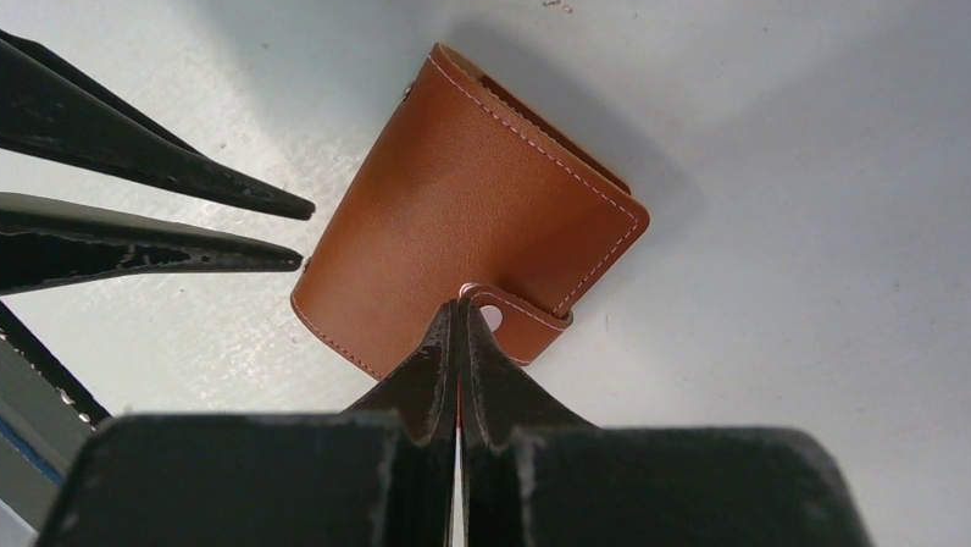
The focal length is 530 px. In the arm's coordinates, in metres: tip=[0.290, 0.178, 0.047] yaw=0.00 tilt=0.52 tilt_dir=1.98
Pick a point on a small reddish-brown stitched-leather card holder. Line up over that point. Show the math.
Small reddish-brown stitched-leather card holder: at (483, 214)
Where the gripper would land: (468, 292)
Error right in the image ~ 0.005 m
Error up in the image ~ 0.025 m
Image right, in the arm's axes = (cos(yaw), sin(yaw)) = (cos(0.00), sin(0.00)) = (1.000, 0.000)
Image up, in the arm's axes = (-sin(yaw), cos(yaw)) = (0.000, 1.000)
Move = error right * image right + error up * image up = 0.005 * (1.000, 0.000) + 0.025 * (0.000, 1.000) = (0.005, 0.025) m
New position = tip + move = (0.290, 0.178) + (0.005, 0.025) = (0.295, 0.203) m
Length of the move = sqrt(0.005**2 + 0.025**2) = 0.025 m
Lined up to begin with (within 0.02 m)? 0.025 >= 0.02, so no
